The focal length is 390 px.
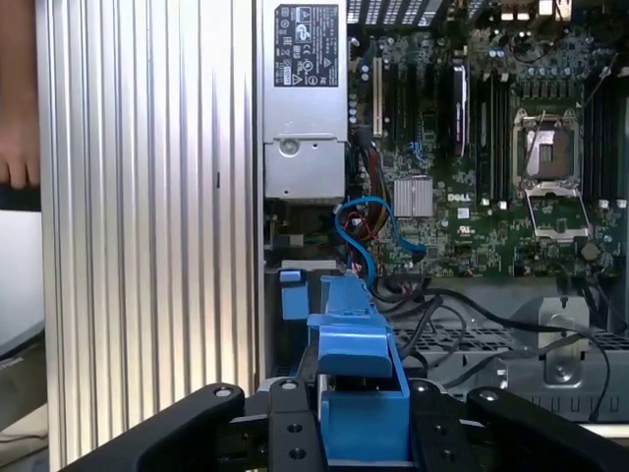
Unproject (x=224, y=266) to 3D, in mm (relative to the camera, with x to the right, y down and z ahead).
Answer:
(-108, 31, 472)

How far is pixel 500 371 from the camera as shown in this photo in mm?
316

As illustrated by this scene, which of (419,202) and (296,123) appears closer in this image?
(296,123)

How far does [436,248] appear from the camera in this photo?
45.2cm

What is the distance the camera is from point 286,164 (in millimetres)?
305

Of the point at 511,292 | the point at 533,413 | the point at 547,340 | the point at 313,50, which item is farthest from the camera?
the point at 511,292

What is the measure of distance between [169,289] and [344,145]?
0.293 meters

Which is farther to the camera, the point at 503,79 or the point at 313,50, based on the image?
the point at 503,79

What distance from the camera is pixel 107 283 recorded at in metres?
0.474

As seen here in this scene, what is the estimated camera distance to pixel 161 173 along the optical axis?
18.40 inches

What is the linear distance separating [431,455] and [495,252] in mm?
412

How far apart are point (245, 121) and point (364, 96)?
14.4 cm

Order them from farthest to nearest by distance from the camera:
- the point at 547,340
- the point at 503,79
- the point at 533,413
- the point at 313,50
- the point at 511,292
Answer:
the point at 511,292 > the point at 503,79 > the point at 547,340 > the point at 313,50 > the point at 533,413

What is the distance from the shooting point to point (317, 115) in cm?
30.2

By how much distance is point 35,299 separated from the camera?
0.562 m

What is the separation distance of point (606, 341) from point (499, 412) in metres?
0.393

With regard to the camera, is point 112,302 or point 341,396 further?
point 112,302

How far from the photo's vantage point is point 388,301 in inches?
17.70

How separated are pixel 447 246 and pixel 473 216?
1.78 inches

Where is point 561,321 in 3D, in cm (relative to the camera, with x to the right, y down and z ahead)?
(23.8, 7.7, 37.1)

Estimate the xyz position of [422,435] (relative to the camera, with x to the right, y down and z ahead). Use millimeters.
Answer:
(27, 48, 96)

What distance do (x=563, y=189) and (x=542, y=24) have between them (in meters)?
0.186

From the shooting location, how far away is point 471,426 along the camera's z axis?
11.1 centimetres
